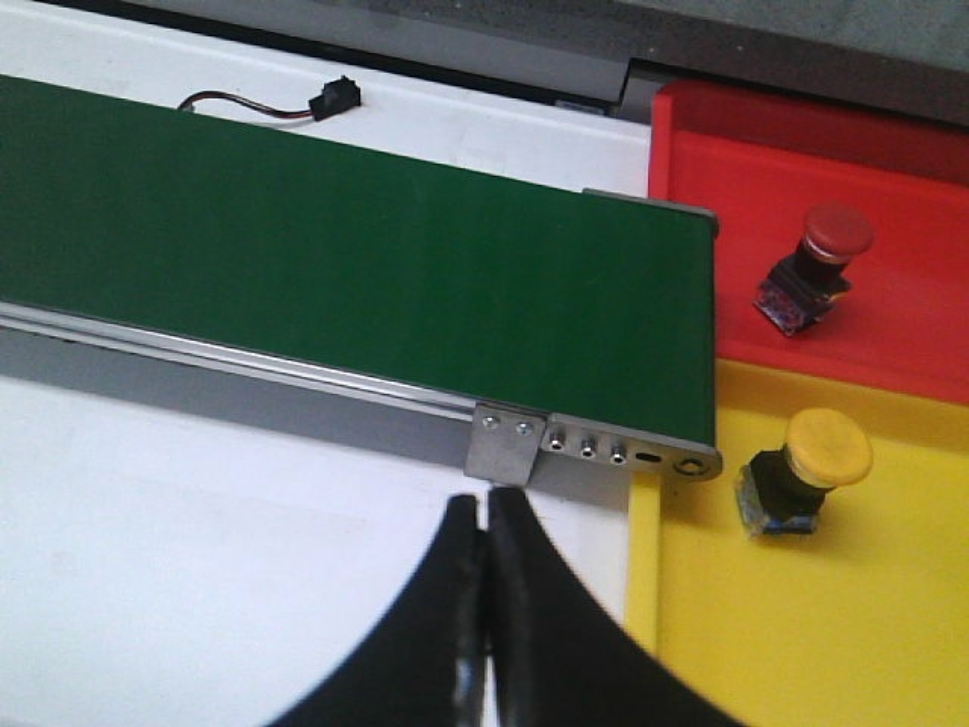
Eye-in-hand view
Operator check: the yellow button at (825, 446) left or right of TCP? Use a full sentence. In the photo, the yellow button at (825, 446) is found to the right of the gripper.
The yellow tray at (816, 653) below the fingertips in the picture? Yes.
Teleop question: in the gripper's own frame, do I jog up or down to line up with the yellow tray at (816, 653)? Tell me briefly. Move the gripper down.
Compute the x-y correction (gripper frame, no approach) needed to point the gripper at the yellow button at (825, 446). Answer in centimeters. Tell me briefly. Move the gripper 14.8 centimeters right and 8.7 centimeters down.
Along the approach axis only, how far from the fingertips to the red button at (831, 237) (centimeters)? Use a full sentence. The red button at (831, 237) lies ahead of the gripper tips, along the gripper axis, by 30.5 centimeters.
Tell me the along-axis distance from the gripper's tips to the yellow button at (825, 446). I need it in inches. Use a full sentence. Along where the gripper points, the separation between its tips and the yellow button at (825, 446) is 7.8 inches.
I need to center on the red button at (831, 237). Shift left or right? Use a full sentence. Relative to the gripper, the red button at (831, 237) is on the right.
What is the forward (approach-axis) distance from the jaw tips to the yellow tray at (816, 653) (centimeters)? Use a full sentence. For the fingertips to be even with the yellow tray at (816, 653), the arm must advance 18.0 centimeters.
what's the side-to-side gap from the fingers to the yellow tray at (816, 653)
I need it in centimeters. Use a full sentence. The left/right gap between the gripper fingers and the yellow tray at (816, 653) measures 15.2 centimeters right.
